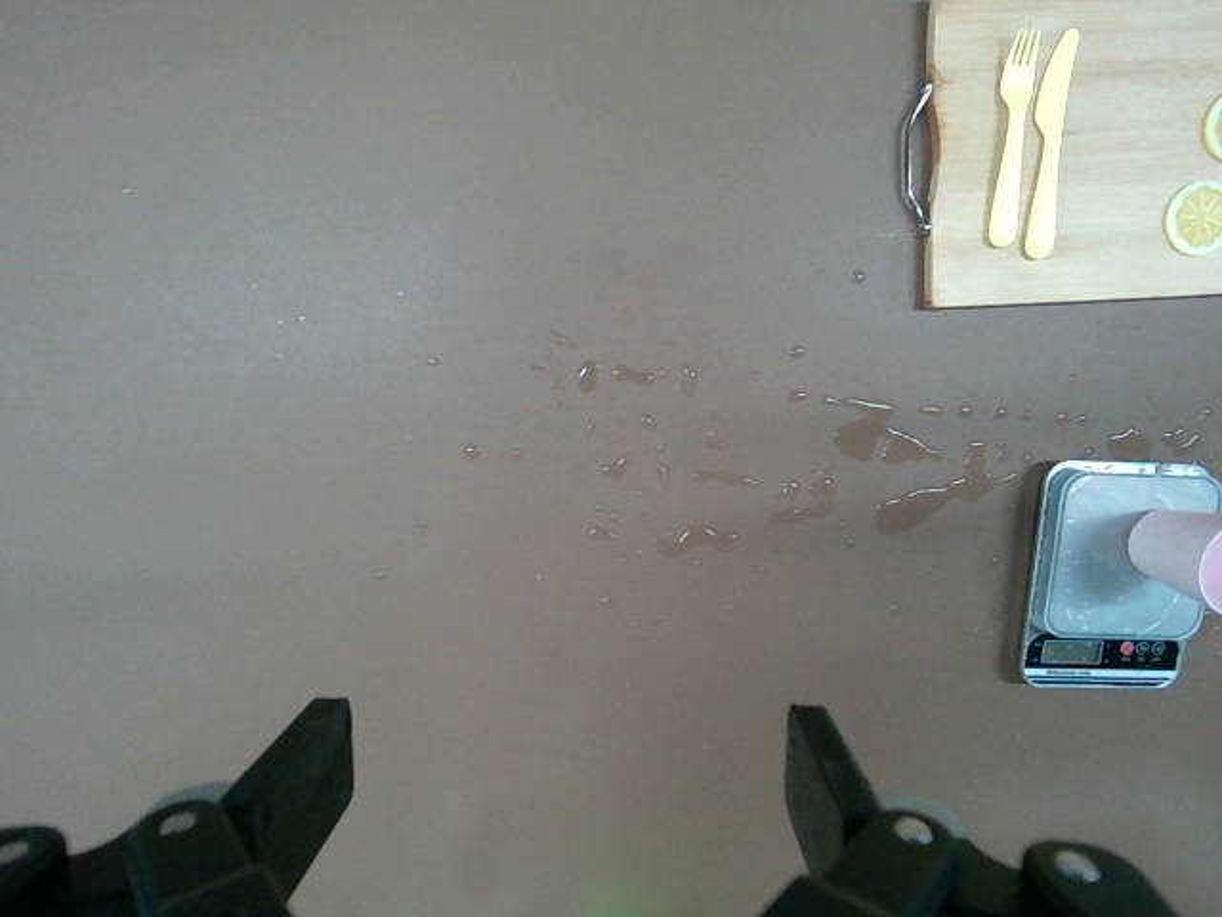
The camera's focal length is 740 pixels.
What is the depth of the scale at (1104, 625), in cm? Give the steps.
Actual size ≈ 20.3 cm
Edges: (1108, 687), (1134, 463)
Size in pixels = √((1134 - 1108)² + (687 - 463)²) = 226 px
Distance = focal length × actual size / size in pixels = 740 × 20.3 / 226 = 66.5 cm
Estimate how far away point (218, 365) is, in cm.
59.3
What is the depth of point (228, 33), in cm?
55.4
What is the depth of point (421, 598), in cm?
63.3
